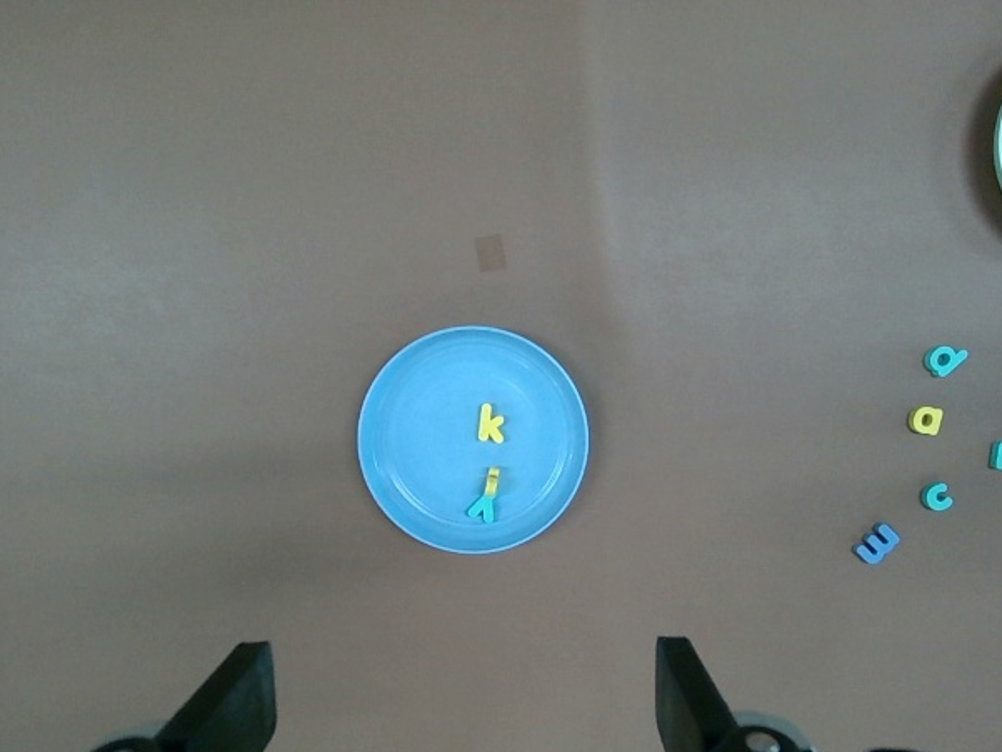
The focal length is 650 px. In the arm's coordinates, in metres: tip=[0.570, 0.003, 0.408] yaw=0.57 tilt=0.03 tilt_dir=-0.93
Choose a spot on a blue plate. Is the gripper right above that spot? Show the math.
Blue plate: pixel (424, 457)
Where the gripper would land: (496, 423)
Offset right in the image ≈ -0.065 m
Offset up in the image ≈ -0.029 m
Image right, in the arm's axes = (cos(yaw), sin(yaw)) = (cos(0.57), sin(0.57)) = (0.842, 0.540)
Image up, in the arm's axes = (-sin(yaw), cos(yaw)) = (-0.540, 0.842)
Move = offset right × image right + offset up × image up = -0.065 × (0.842, 0.540) + (-0.029) × (-0.540, 0.842) = (-0.039, -0.060) m
New position = tip + move = (0.570, 0.003) + (-0.039, -0.060) = (0.531, -0.057) m
Length of the move = √((-0.039)² + (-0.060)²) = 0.072 m
Lined up (within 0.02 m)? 0.072 ≥ 0.02, so no
